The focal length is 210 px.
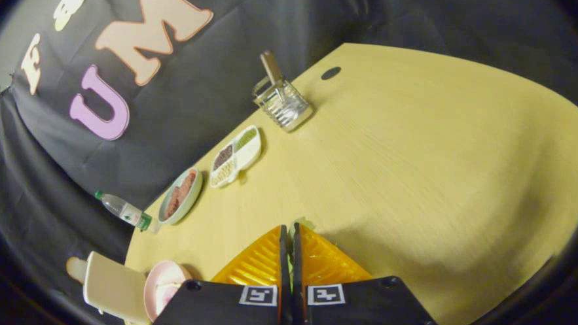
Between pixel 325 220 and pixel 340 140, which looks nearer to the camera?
pixel 325 220

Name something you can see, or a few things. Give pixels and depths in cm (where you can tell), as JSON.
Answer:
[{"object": "leafy greens", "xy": [297, 230]}, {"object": "compartment tray", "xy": [236, 155], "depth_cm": 48.2}, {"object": "table", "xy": [426, 161], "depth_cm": 18.8}, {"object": "metal toaster", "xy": [281, 103], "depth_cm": 39.7}, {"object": "round dish", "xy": [180, 195]}]

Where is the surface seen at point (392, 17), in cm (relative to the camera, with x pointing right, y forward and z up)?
(38.2, 54.0, 59.6)

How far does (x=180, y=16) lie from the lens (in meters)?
0.479

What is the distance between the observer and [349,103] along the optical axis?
0.356m

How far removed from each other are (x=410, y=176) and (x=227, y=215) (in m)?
0.310

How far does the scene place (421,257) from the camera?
5.24 inches

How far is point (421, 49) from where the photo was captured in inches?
22.95

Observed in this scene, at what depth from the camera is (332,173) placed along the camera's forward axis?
0.274 meters

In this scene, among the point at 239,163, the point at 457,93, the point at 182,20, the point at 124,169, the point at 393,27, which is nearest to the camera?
the point at 457,93

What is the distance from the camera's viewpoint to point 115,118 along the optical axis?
638 millimetres

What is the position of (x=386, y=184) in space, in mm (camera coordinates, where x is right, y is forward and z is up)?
(101, 207, -28)

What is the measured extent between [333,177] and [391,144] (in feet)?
0.284

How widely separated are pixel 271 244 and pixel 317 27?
2.368 feet

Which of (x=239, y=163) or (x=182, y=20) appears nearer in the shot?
(x=239, y=163)

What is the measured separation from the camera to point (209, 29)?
53.6 centimetres

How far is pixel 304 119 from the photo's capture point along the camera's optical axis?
16.07 inches

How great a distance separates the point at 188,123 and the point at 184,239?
1.615 ft
